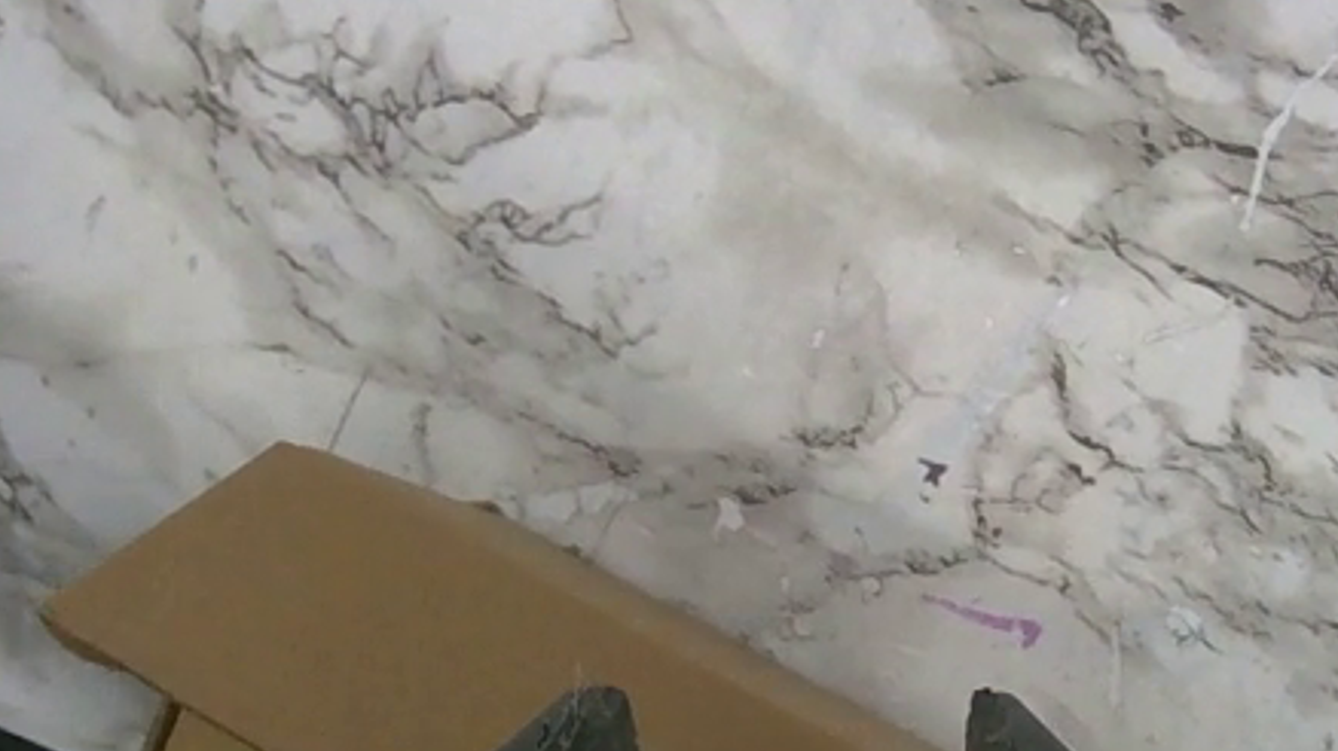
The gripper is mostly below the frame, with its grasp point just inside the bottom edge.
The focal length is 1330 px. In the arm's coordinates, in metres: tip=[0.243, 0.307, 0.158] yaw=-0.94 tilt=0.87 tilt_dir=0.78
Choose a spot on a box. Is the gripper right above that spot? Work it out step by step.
Box: pixel (352, 624)
Going straight down, the gripper lands at: (935, 622)
Offset right in the image ≈ -0.078 m
Offset up in the image ≈ 0.006 m
Image right, in the arm's axes = (cos(yaw), sin(yaw)) = (cos(-0.94), sin(-0.94)) = (0.590, -0.808)
Image up, in the arm's axes = (-sin(yaw), cos(yaw)) = (0.808, 0.590)
Move = offset right * image right + offset up * image up = -0.078 * (0.590, -0.808) + 0.006 * (0.808, 0.590) = (-0.041, 0.067) m
Target = tip + move = (0.243, 0.307) + (-0.041, 0.067) = (0.202, 0.374) m
Distance to move = sqrt((-0.041)^2 + 0.067^2) = 0.079 m
Lined up (within 0.02 m)? 0.079 >= 0.02, so no
